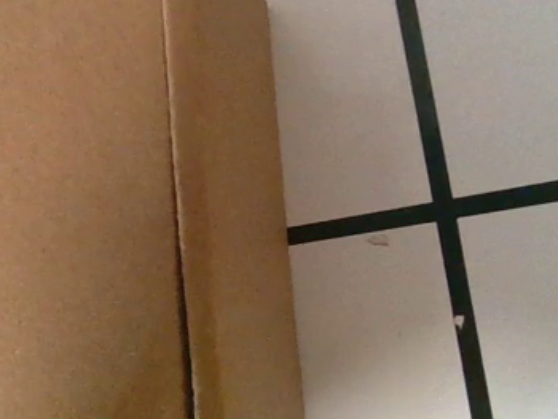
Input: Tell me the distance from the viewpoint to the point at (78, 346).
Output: Depth: 0.091 meters.
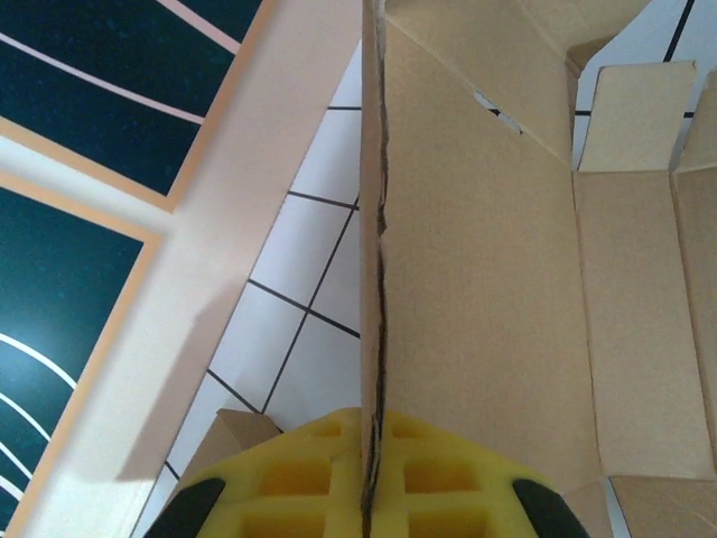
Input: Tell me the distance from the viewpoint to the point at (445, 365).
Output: Depth: 0.138 meters.
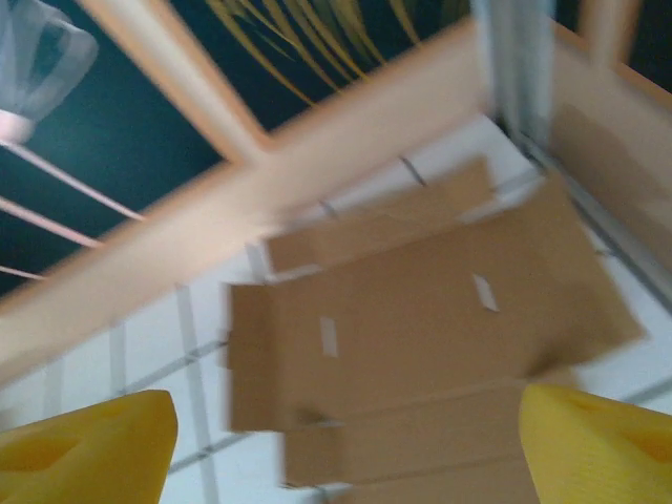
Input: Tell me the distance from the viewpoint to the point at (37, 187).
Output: Depth: 0.344 meters.
